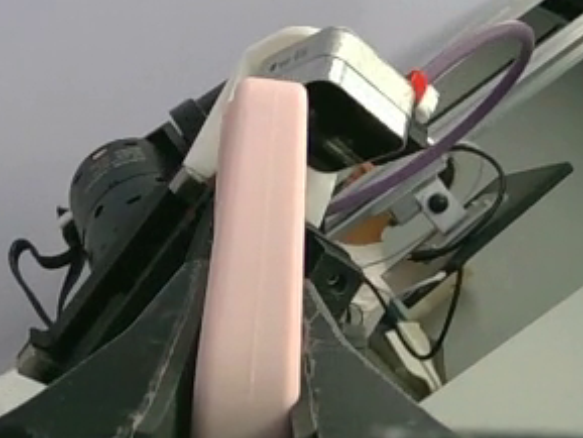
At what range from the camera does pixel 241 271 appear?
104 millimetres

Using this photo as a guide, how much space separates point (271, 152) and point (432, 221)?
2.567 ft

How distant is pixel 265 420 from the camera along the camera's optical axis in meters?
0.093

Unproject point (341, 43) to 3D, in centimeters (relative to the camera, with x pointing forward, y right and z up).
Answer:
(23.8, 1.5, 5.3)

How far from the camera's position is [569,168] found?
2.472ft

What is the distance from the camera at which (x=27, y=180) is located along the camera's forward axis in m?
0.813

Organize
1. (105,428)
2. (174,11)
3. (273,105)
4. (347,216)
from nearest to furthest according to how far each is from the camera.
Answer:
(105,428)
(273,105)
(174,11)
(347,216)

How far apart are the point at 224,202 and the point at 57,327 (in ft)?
0.569

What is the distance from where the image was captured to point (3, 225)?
82.6 cm

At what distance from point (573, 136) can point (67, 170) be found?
107.29 inches

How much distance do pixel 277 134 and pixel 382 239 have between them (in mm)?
831

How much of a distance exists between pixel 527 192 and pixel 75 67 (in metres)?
0.460

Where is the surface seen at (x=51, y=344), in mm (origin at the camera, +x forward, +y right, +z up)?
(265, -80, -42)

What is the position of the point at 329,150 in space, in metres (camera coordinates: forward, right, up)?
(0.264, 0.013, 0.023)

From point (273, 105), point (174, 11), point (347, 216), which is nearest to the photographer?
point (273, 105)

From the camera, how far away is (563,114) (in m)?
3.280

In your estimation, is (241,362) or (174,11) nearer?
(241,362)

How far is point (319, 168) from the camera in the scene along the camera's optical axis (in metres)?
0.274

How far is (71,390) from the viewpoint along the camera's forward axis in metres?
0.089

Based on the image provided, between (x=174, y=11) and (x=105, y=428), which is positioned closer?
(x=105, y=428)

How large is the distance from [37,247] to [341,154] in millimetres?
659

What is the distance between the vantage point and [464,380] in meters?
2.630
